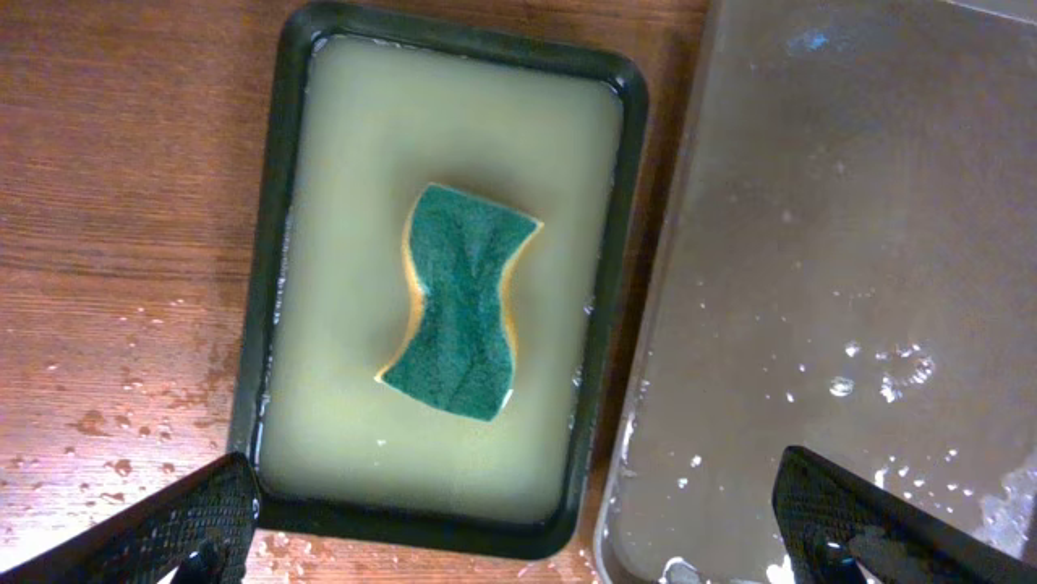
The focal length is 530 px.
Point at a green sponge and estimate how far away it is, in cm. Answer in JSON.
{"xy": [465, 234], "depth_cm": 28.0}
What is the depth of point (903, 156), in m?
0.32
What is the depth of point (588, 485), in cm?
32.1
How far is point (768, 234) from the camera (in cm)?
32.0
